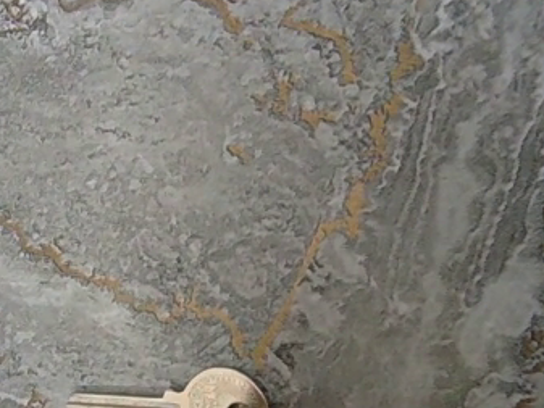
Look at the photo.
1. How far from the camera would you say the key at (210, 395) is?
10.5 centimetres.
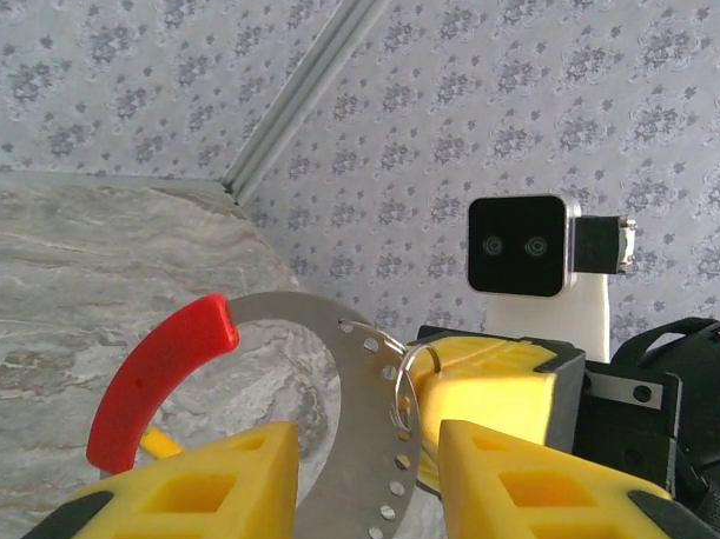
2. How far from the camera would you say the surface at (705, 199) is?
55.5 centimetres.
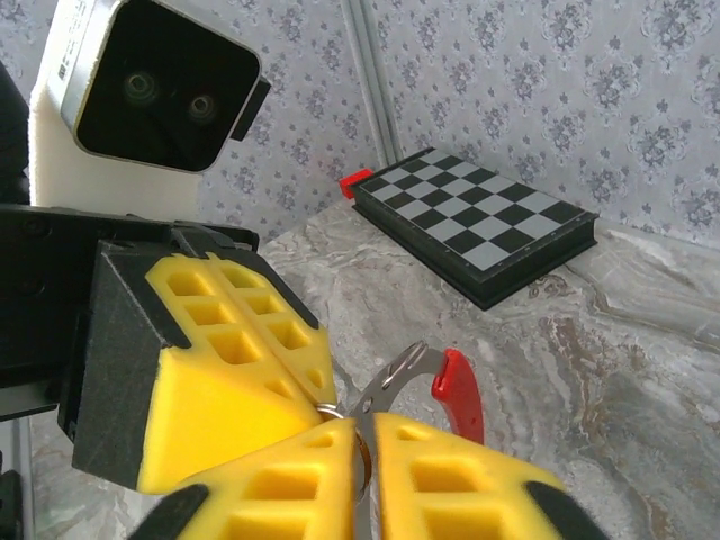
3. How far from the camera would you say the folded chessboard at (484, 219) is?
57.4 centimetres.
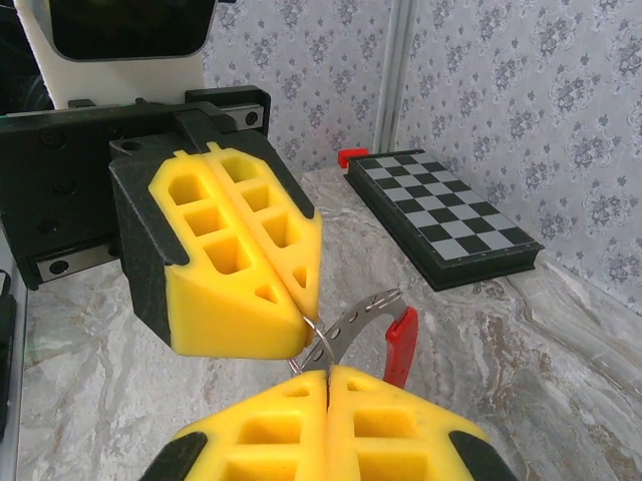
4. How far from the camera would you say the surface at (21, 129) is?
10.2 centimetres.
